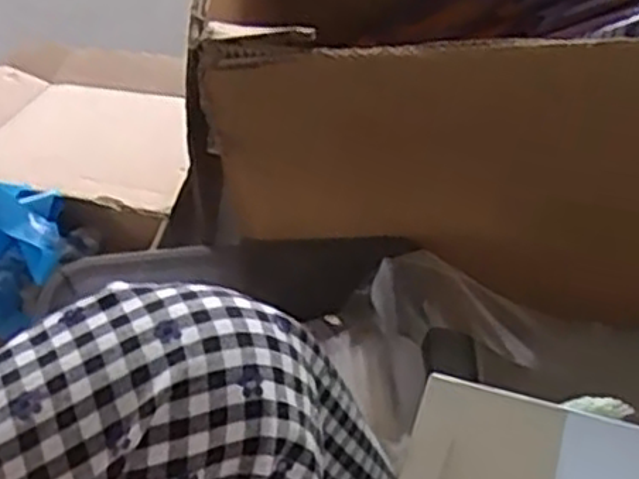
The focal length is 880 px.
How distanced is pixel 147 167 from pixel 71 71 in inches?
9.72

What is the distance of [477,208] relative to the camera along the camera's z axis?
30.91 inches

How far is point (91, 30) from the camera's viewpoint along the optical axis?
168.5 cm

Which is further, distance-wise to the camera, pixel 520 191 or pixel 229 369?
pixel 520 191

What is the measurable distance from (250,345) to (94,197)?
2.427ft

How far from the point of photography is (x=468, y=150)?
2.408ft

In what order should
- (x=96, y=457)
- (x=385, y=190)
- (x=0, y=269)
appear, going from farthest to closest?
(x=0, y=269) → (x=385, y=190) → (x=96, y=457)

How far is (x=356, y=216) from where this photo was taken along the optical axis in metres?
0.837

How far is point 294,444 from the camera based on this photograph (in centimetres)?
36.4

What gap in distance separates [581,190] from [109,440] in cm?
52.9

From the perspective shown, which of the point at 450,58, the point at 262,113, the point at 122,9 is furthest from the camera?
the point at 122,9

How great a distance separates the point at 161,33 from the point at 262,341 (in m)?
1.360

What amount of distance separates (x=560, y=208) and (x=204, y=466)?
515 mm

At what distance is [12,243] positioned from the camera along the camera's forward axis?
3.300 ft

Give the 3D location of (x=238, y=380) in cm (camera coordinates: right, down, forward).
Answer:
(-3.2, 5.5, 34.7)

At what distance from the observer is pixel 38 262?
3.293 feet

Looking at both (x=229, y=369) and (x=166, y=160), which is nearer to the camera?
(x=229, y=369)

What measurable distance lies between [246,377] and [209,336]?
2.2 centimetres

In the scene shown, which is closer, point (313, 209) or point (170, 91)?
point (313, 209)

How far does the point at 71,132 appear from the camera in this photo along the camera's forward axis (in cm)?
124.3

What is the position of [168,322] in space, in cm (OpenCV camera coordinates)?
(-6.0, 3.3, 35.1)

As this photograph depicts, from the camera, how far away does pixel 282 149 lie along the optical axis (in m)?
0.764

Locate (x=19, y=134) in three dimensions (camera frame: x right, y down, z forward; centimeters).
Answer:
(-42.9, -15.0, 125.0)
